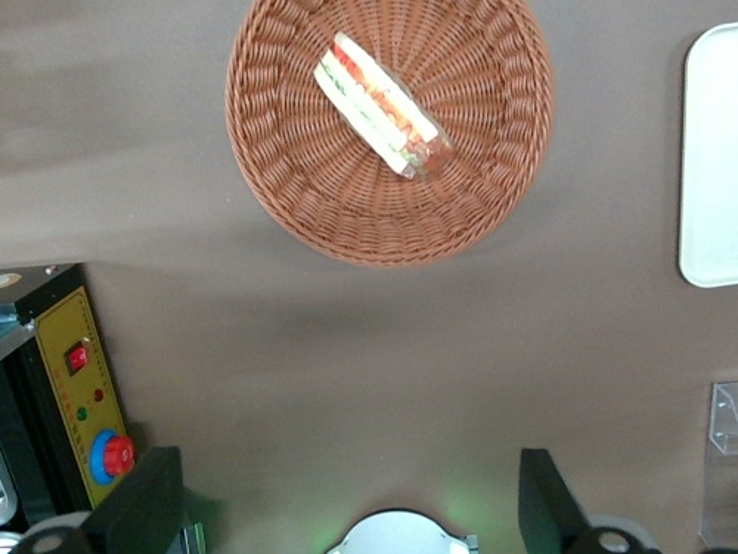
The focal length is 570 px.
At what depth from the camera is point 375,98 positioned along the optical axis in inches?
18.67

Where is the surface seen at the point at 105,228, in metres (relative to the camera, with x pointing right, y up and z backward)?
(-0.279, 0.052, -0.621)

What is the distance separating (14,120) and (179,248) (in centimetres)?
20.0

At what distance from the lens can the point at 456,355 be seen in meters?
0.65

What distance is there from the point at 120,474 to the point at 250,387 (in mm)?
175

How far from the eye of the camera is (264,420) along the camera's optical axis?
27.31 inches

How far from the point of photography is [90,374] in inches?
25.00

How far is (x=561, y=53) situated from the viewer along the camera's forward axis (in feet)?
1.77

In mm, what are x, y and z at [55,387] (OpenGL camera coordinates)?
(-306, -108, -574)

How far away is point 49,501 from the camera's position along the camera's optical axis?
0.59m

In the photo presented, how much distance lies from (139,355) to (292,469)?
0.23 metres

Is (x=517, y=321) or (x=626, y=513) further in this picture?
(x=626, y=513)

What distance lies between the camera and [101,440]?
2.105 ft

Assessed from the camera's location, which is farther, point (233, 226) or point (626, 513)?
point (626, 513)

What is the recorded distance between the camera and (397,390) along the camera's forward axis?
0.67 metres

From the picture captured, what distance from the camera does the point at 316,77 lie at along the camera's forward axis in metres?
0.52

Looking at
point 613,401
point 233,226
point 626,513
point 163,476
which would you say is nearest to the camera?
point 163,476

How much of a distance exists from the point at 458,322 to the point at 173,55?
400 mm

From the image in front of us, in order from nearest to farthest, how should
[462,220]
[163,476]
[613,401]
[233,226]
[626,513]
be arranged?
[163,476] < [462,220] < [233,226] < [613,401] < [626,513]

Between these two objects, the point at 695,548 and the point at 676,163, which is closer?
the point at 676,163

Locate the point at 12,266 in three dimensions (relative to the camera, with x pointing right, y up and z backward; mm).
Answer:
(-387, 11, -640)

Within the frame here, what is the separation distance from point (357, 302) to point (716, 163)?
401 millimetres

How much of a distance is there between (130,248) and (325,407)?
28.1 centimetres
